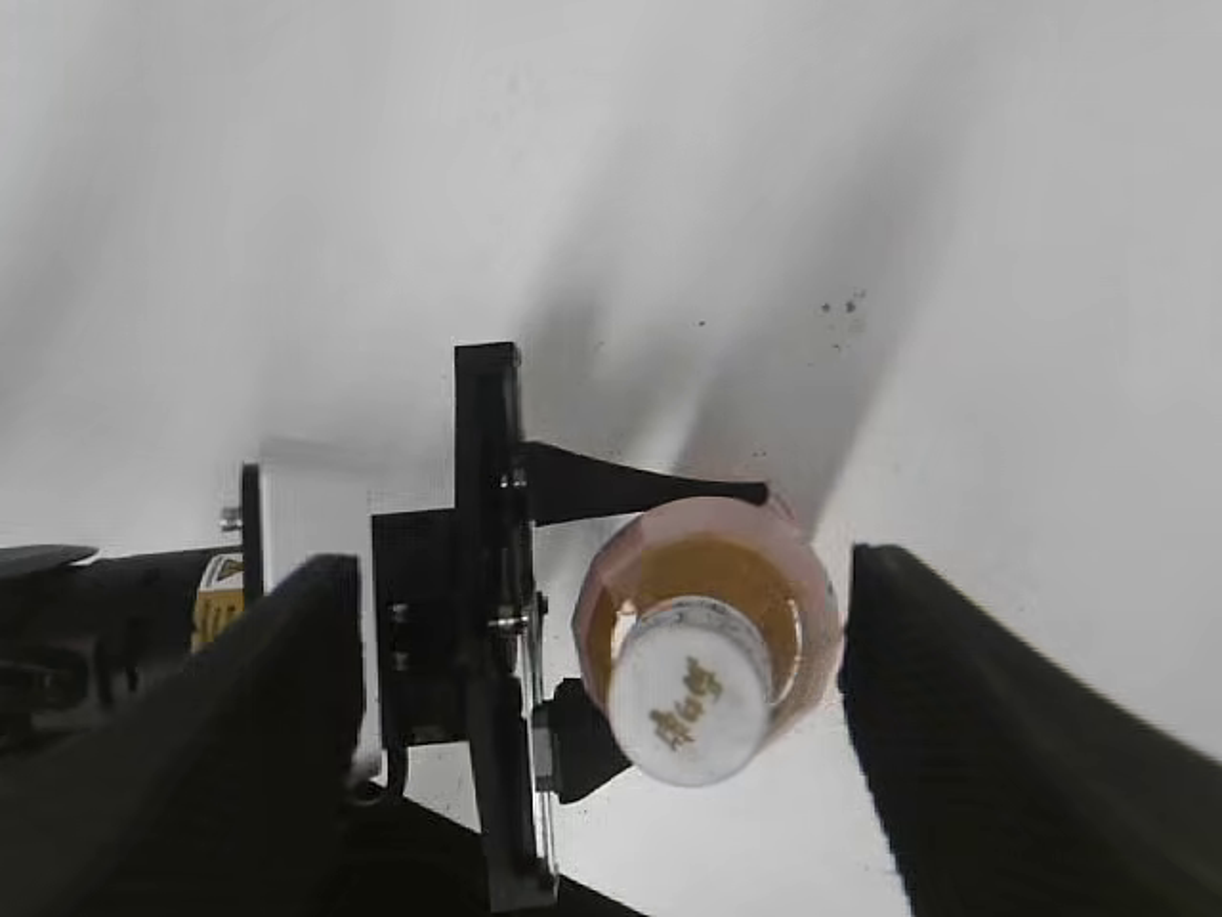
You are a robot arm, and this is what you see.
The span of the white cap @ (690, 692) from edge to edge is 2.9 cm.
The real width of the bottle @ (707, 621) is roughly 6.0 cm.
